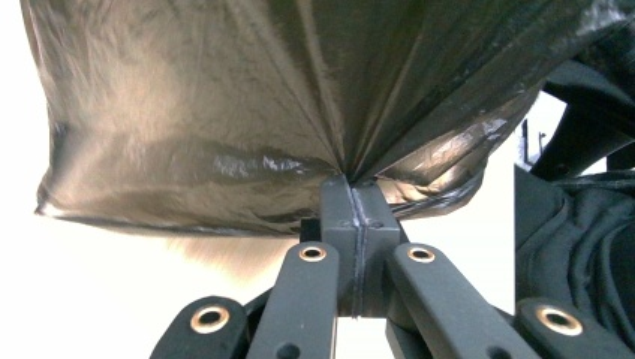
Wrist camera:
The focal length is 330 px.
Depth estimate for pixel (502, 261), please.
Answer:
roughly 24.1 centimeters
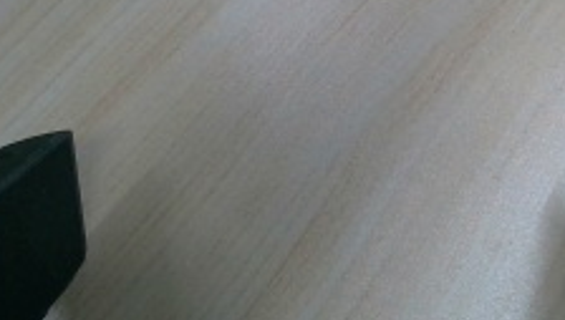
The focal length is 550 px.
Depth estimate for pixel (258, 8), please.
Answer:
roughly 11.8 centimeters
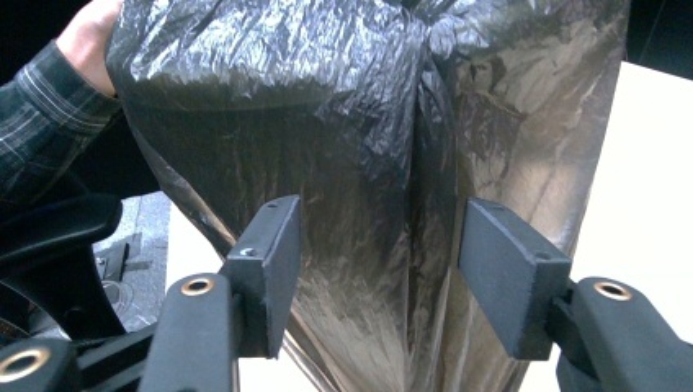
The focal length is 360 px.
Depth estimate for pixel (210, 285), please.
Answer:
roughly 7.0 centimeters
